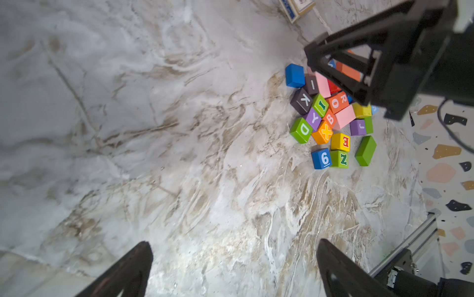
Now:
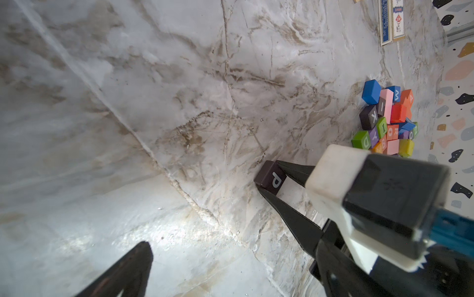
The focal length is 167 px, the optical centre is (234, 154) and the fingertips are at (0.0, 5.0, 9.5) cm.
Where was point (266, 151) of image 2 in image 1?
[180, 194]
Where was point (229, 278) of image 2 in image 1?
out of view
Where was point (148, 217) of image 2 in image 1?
out of view
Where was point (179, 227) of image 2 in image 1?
out of view
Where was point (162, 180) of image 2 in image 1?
[62, 277]
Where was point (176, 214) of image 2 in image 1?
out of view
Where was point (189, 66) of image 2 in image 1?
[52, 161]
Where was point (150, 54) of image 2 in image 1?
[2, 173]
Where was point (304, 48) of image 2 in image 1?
[190, 76]
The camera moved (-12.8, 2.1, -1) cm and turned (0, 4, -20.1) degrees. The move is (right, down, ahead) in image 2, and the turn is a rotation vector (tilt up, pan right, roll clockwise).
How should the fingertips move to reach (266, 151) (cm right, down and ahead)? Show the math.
Match in image 1: (180, 194)
Lens distortion: small
Without the rotation = (180, 194) rotated by (0, -4, 20.1) degrees = (156, 171)
Disparity in x = 156 - 266 = -110 px
Pixels from centre = 156 - 234 = -78 px
Depth = (focal length · move right - pixels from centre · move ahead) / disparity = (167 · (-12.8) - (-78) · (-1)) / (-110) = (-2137.6 - 78) / (-110) = -2215.6 / (-110) = 20.1 cm
Right of the camera = (x - centre x) · depth / focal length = (266 - 234) · 20.1 / 167 = 3.9 cm
Down from the camera = (y - centre y) · depth / focal length = (151 - 154) · 20.1 / 167 = -0.4 cm
Offset = (right, down, depth) - fingertips = (3.9, -0.4, 20.1) - (0.0, 5.0, 9.5) = (3.9, -5.4, 10.6) cm
Between the fingers? no
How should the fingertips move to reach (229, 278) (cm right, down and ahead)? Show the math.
Match in image 1: out of view, so can't triangulate
Depth ≈ 19.2 cm
Right of the camera ≈ -0.5 cm
Down from the camera ≈ 13.3 cm
Offset = (right, down, depth) - fingertips = (-0.5, 13.3, 19.2) - (0.0, 5.0, 9.5) = (-0.5, 8.3, 9.7) cm
Between the fingers? no
